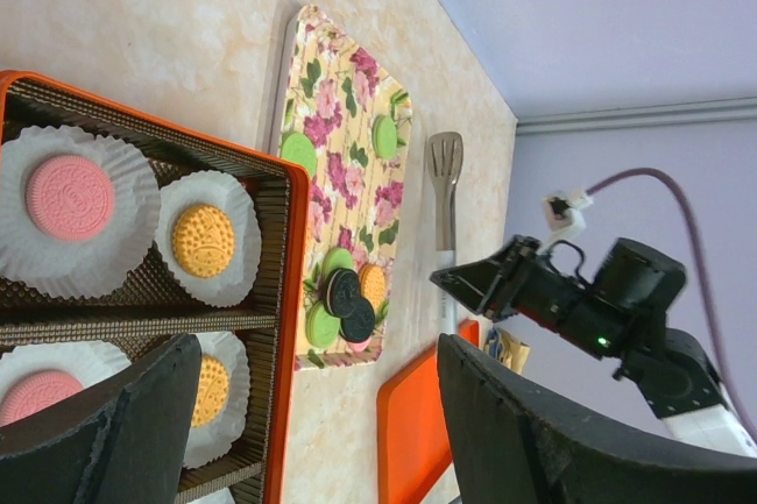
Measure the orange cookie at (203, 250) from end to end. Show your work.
Real size ≈ 4.8 cm
Endpoints: (203, 204), (203, 277)
Size in pixels = 277 − 204 = 73 px
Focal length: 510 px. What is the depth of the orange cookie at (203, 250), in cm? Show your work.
Depth = focal length × real size / size in pixels = 510 × 4.8 / 73 = 33.5 cm
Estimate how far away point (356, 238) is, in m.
0.511
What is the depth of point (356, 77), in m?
0.485
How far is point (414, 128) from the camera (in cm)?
60.3
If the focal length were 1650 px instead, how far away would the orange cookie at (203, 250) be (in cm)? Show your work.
Depth = focal length × real size / size in pixels = 1650 × 4.8 / 73 = 108.5 cm
